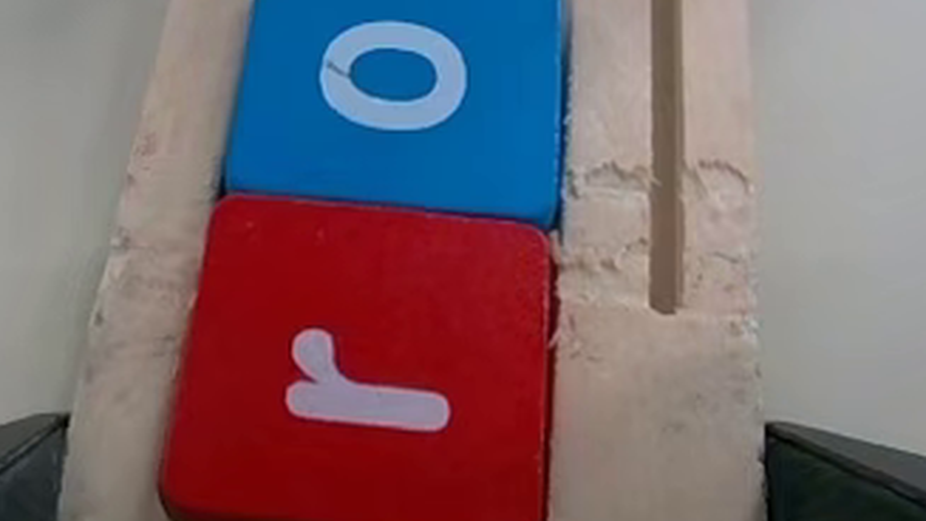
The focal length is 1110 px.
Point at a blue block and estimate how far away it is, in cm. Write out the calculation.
Location: (400, 83)
Opposite edges: (243, 62), (561, 99)
Span in pixels = sqrt((561 - 243)**2 + (99 - 62)**2) = 320 px
Actual span ~ 3.1 cm
Depth = focal length * actual span / span in pixels = 1110 * 3.1 / 320 = 10.8 cm
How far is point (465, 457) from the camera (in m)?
0.087
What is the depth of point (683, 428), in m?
0.094
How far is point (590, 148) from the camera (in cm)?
10.6
